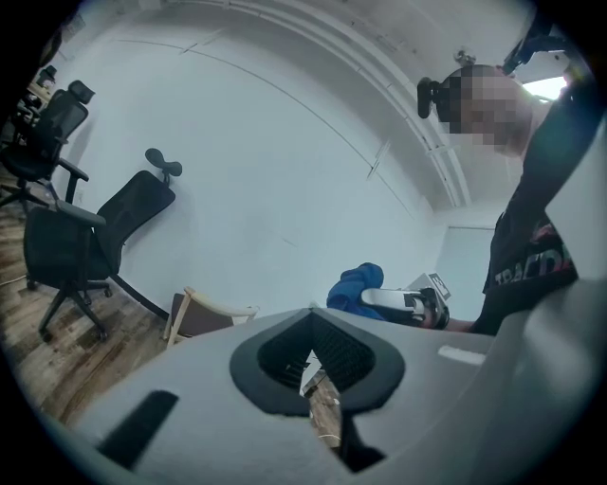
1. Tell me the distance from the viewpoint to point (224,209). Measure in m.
about 0.903 m
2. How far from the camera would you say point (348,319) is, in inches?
about 3.5 in
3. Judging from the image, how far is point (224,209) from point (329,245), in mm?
about 847 mm
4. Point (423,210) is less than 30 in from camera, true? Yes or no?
no
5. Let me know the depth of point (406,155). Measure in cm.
about 139.9 cm
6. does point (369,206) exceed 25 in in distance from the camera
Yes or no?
yes
